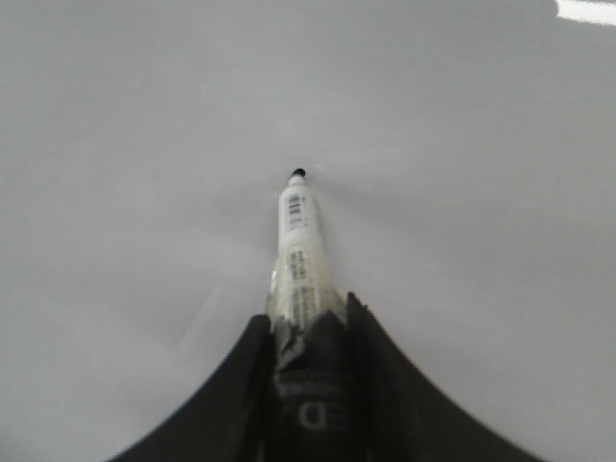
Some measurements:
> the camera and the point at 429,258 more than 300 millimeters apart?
no
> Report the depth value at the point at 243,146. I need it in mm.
210 millimeters
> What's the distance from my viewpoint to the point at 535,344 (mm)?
192 millimeters
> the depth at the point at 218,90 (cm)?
20.9 centimeters
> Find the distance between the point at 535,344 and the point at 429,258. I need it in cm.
5.4 centimeters
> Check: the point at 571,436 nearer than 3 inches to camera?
no
